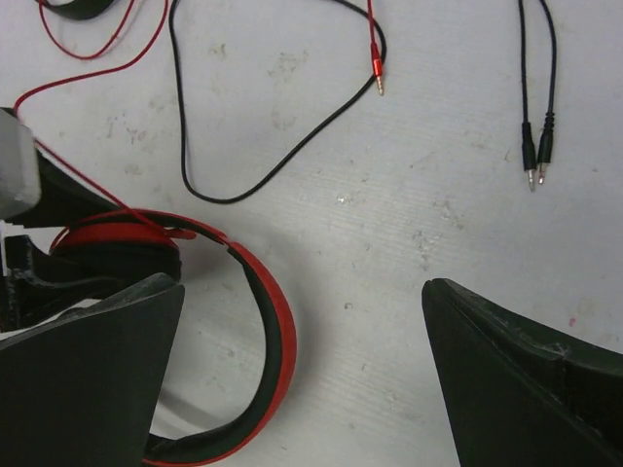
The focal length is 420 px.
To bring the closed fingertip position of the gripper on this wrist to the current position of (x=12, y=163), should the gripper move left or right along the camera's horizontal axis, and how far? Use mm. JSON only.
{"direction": "left", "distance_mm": 113}

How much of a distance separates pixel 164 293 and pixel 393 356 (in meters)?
0.21

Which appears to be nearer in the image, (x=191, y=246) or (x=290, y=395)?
(x=290, y=395)

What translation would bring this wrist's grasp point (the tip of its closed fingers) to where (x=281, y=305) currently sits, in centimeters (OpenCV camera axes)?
(-1.6, 3.2, 14.2)

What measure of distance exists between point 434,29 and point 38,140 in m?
0.39

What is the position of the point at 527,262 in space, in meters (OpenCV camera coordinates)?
(0.146, 0.019, 0.285)

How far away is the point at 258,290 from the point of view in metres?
0.29

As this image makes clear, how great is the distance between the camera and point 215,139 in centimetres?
36.8

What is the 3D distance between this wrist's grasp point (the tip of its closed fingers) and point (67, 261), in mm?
169

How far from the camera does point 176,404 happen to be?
0.35 meters

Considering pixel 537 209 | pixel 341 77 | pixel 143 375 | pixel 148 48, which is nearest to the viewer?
pixel 143 375

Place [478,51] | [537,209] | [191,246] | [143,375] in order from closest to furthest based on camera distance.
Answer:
1. [143,375]
2. [537,209]
3. [478,51]
4. [191,246]

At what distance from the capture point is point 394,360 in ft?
1.00

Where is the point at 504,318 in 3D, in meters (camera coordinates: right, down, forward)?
(0.045, 0.020, 0.099)

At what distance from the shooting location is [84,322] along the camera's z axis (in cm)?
9.5

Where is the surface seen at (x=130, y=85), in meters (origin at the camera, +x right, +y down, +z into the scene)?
(-0.173, -0.142, 0.402)

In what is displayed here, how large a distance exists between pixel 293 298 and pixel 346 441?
0.11 metres

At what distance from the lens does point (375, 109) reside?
0.33 meters

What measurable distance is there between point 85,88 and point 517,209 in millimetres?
412

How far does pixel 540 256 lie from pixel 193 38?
0.34 meters

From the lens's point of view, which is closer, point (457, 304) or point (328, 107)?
point (457, 304)

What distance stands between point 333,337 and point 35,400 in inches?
10.30

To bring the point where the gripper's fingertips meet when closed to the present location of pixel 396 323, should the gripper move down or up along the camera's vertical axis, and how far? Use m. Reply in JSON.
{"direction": "down", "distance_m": 0.047}

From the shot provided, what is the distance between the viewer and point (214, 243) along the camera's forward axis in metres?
0.36

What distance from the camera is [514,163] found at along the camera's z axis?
0.29m

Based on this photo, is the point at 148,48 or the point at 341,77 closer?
the point at 341,77

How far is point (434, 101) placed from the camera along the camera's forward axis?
31.4cm
